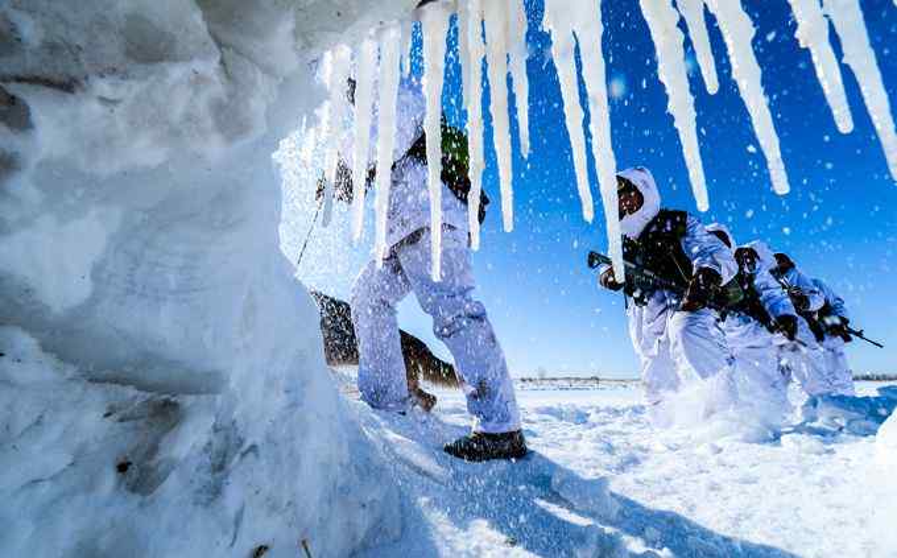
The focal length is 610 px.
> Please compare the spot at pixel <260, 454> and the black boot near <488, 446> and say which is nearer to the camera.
spot at pixel <260, 454>
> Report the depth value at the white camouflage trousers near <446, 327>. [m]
2.17
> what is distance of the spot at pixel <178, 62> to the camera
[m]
0.88
